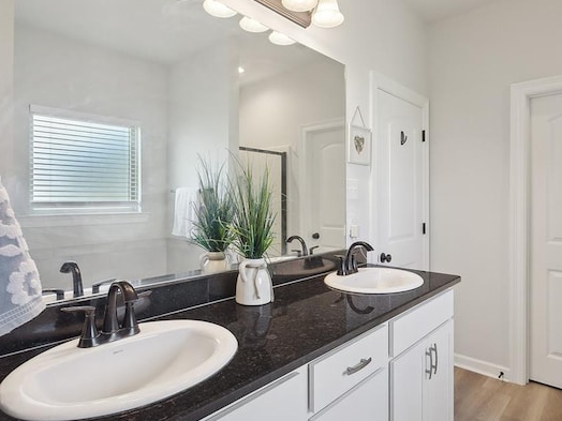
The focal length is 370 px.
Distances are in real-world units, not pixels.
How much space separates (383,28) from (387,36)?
2.7 inches

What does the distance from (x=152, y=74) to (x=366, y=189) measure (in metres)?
1.39

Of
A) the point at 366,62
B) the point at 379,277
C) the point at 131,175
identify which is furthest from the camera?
the point at 366,62

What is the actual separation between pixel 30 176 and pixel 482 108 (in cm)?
269

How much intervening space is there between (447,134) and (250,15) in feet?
6.06

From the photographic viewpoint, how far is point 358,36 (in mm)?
2155

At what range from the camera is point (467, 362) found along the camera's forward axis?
2.68 metres

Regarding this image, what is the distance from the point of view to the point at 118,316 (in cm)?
111

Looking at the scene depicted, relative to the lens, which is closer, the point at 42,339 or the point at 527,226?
the point at 42,339

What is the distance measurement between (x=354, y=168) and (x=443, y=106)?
46.2 inches

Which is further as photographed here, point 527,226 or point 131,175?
point 527,226

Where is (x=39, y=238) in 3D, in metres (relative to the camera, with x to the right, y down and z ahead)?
(-0.65, 0.08, 1.04)

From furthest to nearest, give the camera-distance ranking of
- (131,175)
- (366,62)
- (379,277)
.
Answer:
(366,62), (379,277), (131,175)

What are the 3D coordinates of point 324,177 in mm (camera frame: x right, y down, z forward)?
(236, -180, 1983)

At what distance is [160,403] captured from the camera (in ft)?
2.32

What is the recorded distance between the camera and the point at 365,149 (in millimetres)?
2186

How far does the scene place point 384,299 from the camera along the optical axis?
1.39 m

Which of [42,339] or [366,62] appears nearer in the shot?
[42,339]

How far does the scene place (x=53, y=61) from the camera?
104cm

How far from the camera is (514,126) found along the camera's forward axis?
93.9 inches

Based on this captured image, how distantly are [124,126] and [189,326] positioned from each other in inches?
25.7

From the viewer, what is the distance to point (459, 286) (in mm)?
2719

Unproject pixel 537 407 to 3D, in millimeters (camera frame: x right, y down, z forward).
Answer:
(1536, 1179, 2157)
